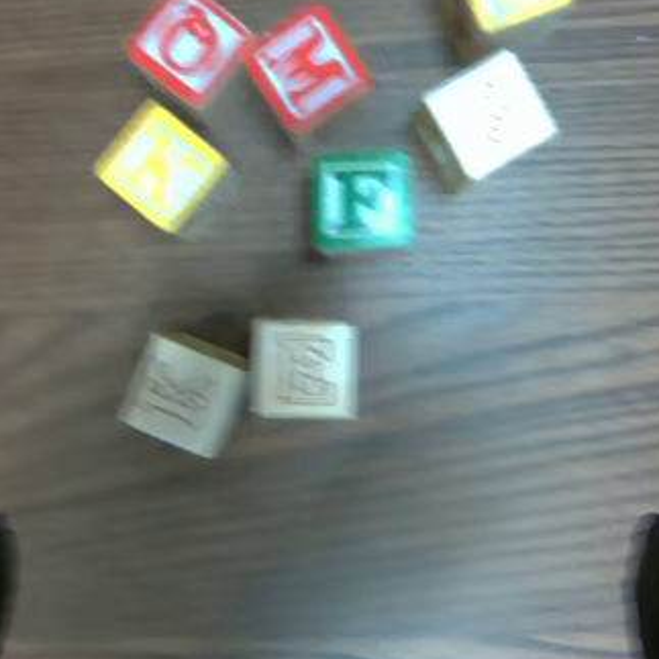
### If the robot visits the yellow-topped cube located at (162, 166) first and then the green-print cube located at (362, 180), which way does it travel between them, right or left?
right

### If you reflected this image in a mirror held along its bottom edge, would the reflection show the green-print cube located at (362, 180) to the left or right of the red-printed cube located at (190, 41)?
right

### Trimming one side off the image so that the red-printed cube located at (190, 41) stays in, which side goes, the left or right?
right

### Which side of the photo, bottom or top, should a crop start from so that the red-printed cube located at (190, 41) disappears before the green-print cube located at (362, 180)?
top

